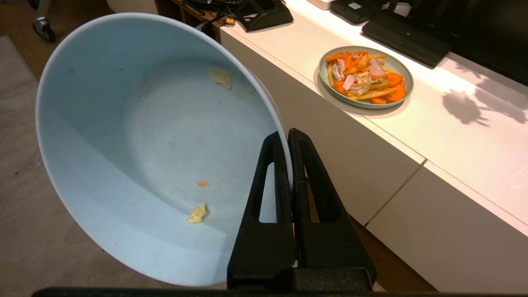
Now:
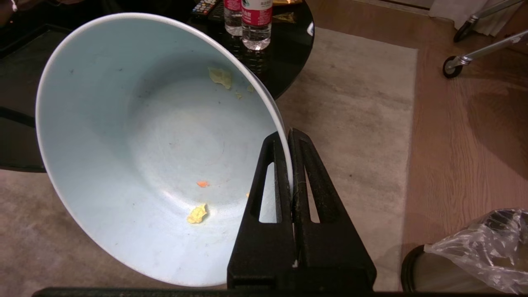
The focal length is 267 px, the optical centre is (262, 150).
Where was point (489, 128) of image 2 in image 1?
hidden
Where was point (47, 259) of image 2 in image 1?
out of view
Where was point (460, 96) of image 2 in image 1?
hidden
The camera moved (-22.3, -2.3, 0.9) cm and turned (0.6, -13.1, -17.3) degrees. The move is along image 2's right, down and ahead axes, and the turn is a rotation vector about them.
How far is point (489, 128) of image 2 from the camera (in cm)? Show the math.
Same point in image 1: hidden, so can't triangulate
Depth ≈ 108.1 cm
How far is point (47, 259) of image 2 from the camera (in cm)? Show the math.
Same point in image 1: out of view, so can't triangulate
Depth ≈ 74.1 cm
